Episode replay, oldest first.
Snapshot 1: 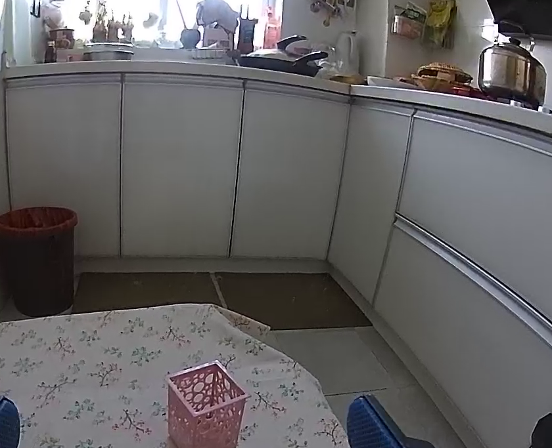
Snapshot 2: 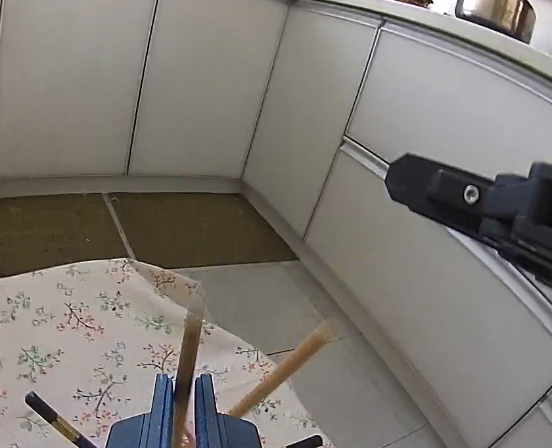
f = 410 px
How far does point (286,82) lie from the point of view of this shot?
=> 119.2 cm.
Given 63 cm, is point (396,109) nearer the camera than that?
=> No.
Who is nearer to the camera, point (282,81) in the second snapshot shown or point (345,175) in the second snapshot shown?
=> Point (345,175) in the second snapshot shown.
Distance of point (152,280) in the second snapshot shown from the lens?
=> 57.2 cm.
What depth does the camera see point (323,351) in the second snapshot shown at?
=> 91.9 cm.
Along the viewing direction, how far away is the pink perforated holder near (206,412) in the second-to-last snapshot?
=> 40.3 cm.
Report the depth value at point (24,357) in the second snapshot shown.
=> 34.4 cm.
